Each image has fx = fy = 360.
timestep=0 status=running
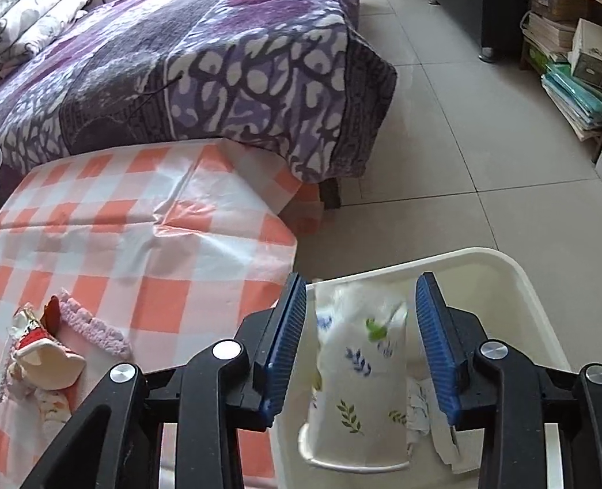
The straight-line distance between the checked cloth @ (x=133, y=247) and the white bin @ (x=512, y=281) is 376 millimeters.
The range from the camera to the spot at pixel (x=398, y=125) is 813 millimeters.
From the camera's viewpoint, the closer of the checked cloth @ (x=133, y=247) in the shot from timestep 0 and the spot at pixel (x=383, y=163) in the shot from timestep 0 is the checked cloth @ (x=133, y=247) in the shot from timestep 0.
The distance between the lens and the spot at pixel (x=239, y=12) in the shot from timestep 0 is 551 millimeters.
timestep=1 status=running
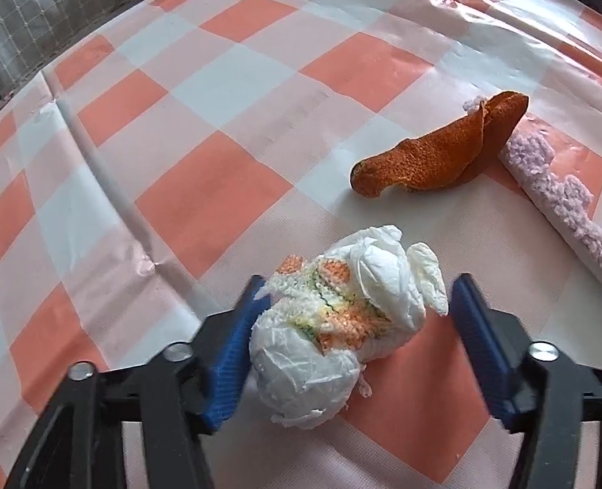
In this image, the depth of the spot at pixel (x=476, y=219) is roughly 126 millimeters.
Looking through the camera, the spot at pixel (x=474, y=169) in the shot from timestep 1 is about 126 millimeters away.
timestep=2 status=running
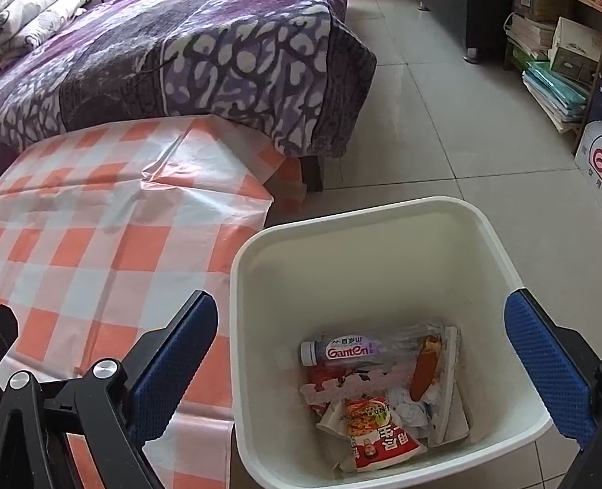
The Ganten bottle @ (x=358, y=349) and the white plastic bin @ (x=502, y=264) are 205 millimeters apart.
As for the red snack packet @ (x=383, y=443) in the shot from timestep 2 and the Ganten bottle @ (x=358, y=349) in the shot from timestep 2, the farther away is the Ganten bottle.
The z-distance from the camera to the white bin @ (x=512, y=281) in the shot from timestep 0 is 260 millimeters.
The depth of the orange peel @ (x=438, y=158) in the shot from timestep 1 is 124 millimeters.
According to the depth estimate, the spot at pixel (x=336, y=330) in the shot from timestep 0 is 135 millimeters from the camera.
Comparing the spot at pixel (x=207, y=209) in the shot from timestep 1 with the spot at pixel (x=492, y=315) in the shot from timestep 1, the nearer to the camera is the spot at pixel (x=492, y=315) in the shot from timestep 1.
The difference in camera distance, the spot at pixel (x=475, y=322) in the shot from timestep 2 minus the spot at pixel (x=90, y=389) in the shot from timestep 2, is 253 millimeters.
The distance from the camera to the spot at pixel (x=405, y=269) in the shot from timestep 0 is 283 millimeters.
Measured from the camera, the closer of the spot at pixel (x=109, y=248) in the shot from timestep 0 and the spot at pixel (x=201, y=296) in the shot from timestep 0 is the spot at pixel (x=201, y=296) in the shot from timestep 0.
